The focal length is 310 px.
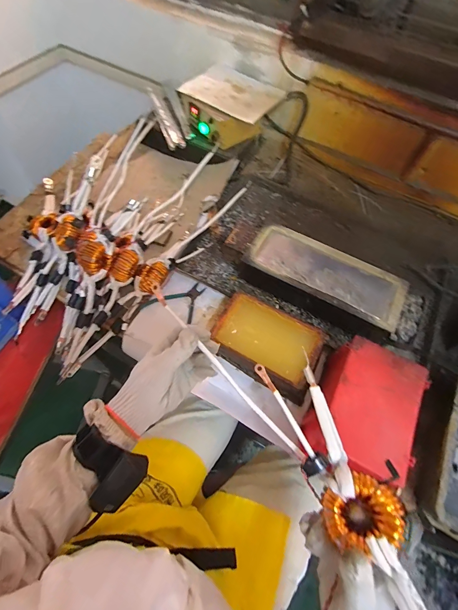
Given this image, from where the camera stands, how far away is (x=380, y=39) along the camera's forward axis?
2.439 ft

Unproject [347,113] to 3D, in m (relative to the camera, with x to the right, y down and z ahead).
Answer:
(0.338, -0.546, 0.870)

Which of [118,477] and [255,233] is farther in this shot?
[255,233]

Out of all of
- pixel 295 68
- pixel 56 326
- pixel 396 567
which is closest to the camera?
pixel 396 567

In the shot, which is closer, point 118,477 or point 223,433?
point 118,477

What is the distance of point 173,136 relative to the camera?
0.908 meters

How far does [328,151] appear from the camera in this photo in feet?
3.303

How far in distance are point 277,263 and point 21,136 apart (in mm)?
1357

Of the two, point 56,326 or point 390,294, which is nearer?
point 390,294

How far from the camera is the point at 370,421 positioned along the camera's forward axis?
1.585 ft

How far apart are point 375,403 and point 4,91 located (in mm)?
1574

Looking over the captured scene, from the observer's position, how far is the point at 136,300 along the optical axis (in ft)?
2.268

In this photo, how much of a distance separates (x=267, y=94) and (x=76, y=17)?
105.5cm

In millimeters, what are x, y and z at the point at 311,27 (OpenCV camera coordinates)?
(213, -715, 785)

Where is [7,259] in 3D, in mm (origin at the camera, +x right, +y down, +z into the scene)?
(-561, -114, 773)

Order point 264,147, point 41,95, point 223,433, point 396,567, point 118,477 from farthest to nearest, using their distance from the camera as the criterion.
point 41,95 → point 264,147 → point 223,433 → point 118,477 → point 396,567

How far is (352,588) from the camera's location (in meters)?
0.269

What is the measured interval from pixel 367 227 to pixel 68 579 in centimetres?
92.4

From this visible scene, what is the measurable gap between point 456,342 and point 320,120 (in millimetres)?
714

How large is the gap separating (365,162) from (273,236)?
1.679 feet

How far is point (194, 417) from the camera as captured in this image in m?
0.625

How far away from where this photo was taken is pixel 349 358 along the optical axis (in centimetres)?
53.5

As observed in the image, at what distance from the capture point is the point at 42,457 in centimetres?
35.2
